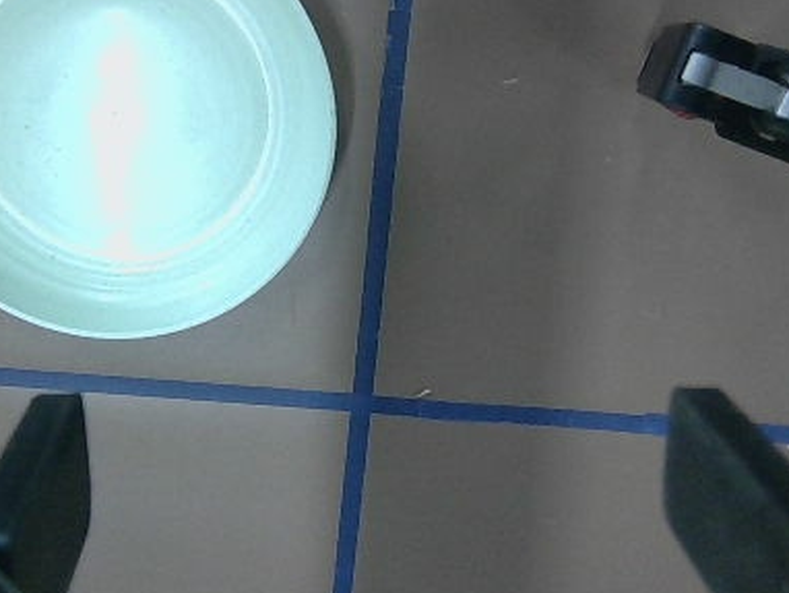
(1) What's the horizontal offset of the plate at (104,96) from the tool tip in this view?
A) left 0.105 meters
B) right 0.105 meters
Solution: A
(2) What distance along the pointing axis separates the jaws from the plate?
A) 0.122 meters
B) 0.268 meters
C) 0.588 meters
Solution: B
